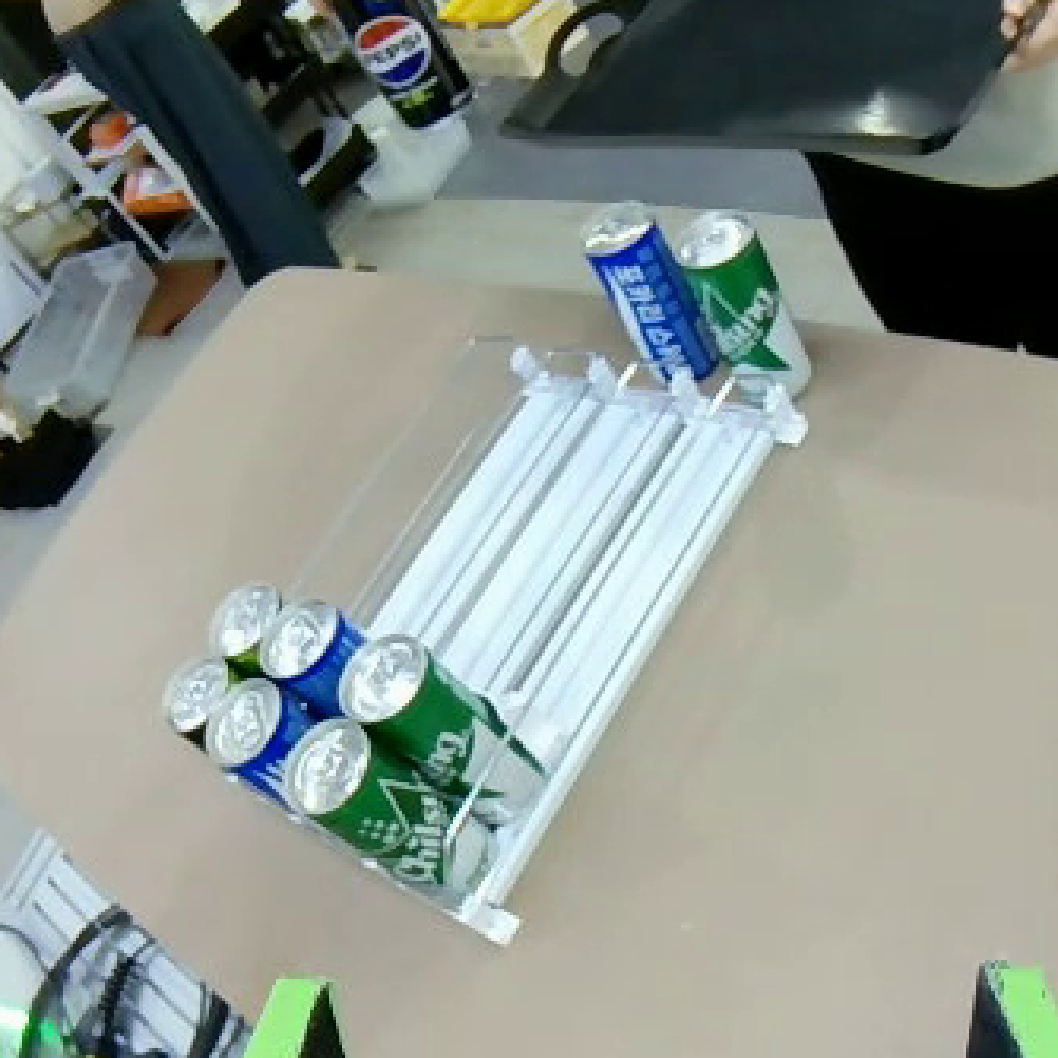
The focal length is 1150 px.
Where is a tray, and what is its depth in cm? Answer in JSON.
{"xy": [831, 36], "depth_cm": 68.7}
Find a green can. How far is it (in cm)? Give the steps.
Pixel: (726, 264)
Opposite edges: (709, 323), (781, 289)
Apparent span = √((781 - 709)² + (323 - 289)²) = 80 px
Actual span ≈ 5.0 cm
Distance = focal length × actual span / apparent span = 1150 × 5.0 / 80 = 71.9 cm
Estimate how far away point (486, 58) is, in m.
3.07
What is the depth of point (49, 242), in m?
3.44
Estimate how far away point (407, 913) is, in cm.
65.9
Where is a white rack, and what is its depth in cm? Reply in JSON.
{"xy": [559, 543], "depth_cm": 76.3}
